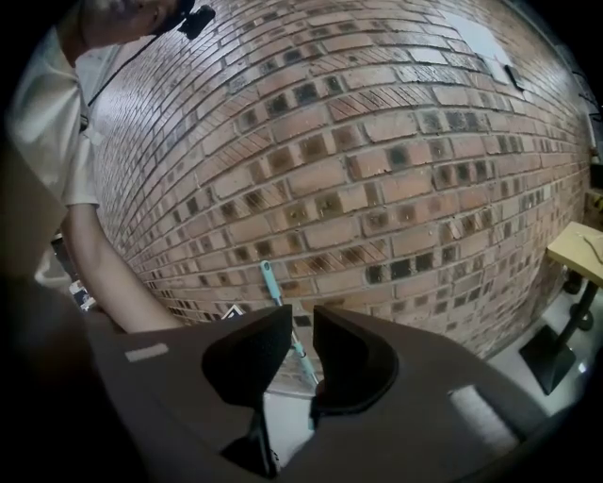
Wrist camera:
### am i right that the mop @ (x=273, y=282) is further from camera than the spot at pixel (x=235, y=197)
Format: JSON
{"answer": true}

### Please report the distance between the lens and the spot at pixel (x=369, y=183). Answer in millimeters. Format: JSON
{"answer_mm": 250}

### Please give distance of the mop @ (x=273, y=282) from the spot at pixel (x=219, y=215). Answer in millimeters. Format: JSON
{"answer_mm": 231}

